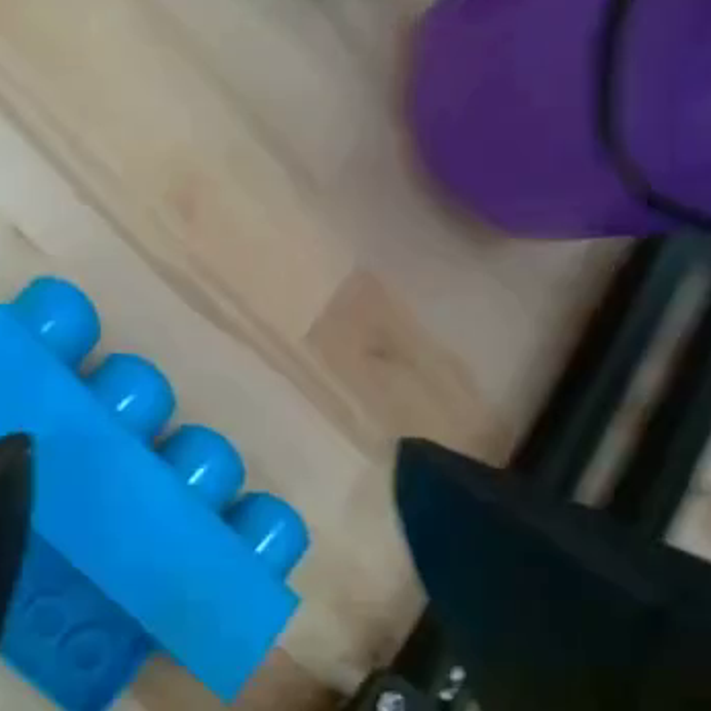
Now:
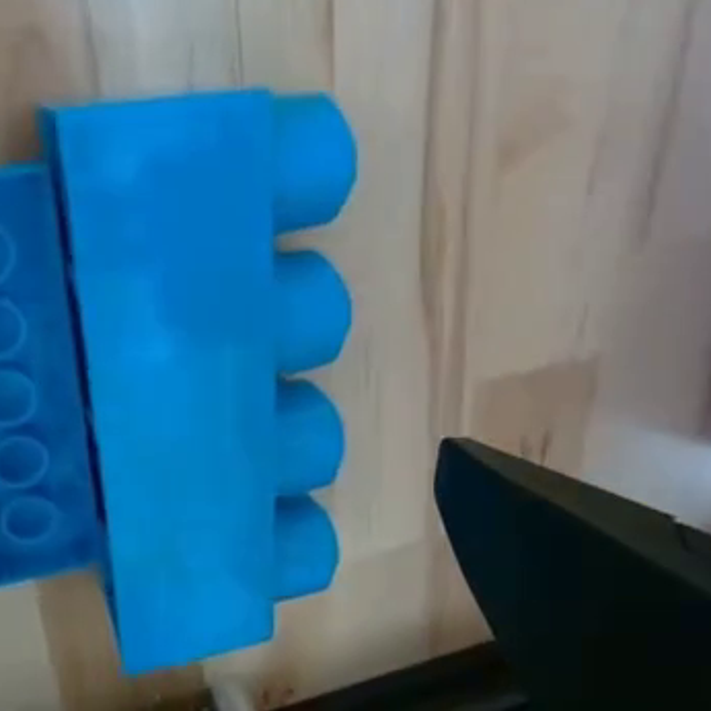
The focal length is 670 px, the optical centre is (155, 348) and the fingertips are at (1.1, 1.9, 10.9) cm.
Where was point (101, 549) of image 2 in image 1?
[148, 640]
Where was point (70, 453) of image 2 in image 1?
[80, 592]
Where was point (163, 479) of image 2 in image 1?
[130, 555]
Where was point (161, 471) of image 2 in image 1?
[124, 551]
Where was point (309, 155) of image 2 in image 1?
[55, 316]
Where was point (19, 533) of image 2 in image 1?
[88, 667]
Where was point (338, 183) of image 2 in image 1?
[85, 316]
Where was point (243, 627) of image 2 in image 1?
[275, 610]
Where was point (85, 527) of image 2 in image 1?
[128, 633]
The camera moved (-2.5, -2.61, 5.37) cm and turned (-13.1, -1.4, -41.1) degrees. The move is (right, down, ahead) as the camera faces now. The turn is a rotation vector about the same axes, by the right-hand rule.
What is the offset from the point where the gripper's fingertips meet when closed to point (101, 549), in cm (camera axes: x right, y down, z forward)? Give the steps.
Same point in image 1: (148, 640)
Lens distortion: small
Without the rotation = (148, 640) rotated by (13.1, 1.4, 41.1) degrees = (36, 418)
Disparity in y = 418 - 549 = -131 px
Pixels from centre = 418 - 348 = 70 px
Depth = (focal length × move down - pixels from centre × move ahead) / disparity = (670 × (-2.61) - 70 × 5.37) / (-131) = (-1748.7 - 375.9) / (-131) = -2124.6 / (-131) = 16.2 cm
Right of the camera = (x - centre x) × depth / focal length = (101 - 155) × 16.2 / 670 = -1.3 cm
Down from the camera = (y - centre y) × depth / focal length = (549 - 348) × 16.2 / 670 = 4.9 cm
Offset = (right, down, depth) - fingertips = (-1.3, 4.9, 16.2) - (1.1, 1.9, 10.9) = (-2.4, 3.0, 5.3) cm
Between the fingers? no
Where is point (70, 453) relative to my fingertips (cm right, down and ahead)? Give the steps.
Same point in image 1: (80, 592)
Lens distortion: small
Without the rotation = (80, 592) rotated by (13.1, 1.4, 41.1) degrees = (14, 344)
Disparity in y = 344 - 453 = -109 px
Pixels from centre = 344 - 348 = -4 px
Depth = (focal length × move down - pixels from centre × move ahead) / disparity = (670 × (-2.61) - (-4) × 5.37) / (-109) = (-1748.7 - (-21.48)) / (-109) = -1727.22 / (-109) = 15.8 cm
Right of the camera = (x - centre x) × depth / focal length = (70 - 155) × 15.8 / 670 = -2.0 cm
Down from the camera = (y - centre y) × depth / focal length = (453 - 348) × 15.8 / 670 = 2.5 cm
Offset = (right, down, depth) - fingertips = (-2.0, 2.5, 15.8) - (1.1, 1.9, 10.9) = (-3.1, 0.6, 4.9) cm
Between the fingers? no
